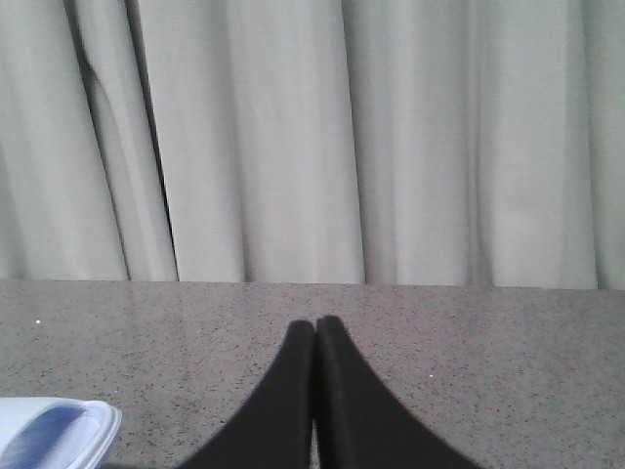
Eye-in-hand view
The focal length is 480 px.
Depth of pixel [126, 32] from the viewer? 23.6 in
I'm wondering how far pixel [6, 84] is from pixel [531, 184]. 27.5 in
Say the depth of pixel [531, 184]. 23.1 in
